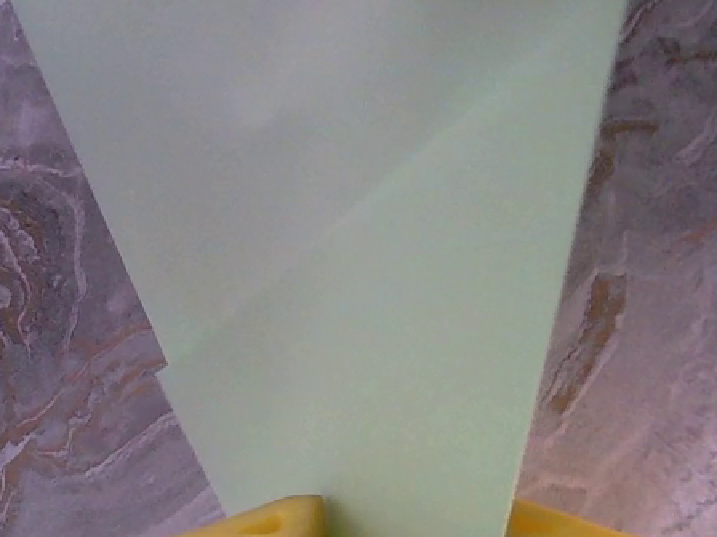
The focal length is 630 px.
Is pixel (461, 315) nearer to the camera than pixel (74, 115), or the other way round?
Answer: pixel (461, 315)
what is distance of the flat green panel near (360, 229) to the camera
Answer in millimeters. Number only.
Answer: 112
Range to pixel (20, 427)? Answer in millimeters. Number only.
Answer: 130
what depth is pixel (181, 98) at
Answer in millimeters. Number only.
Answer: 125
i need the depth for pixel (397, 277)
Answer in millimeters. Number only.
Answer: 108
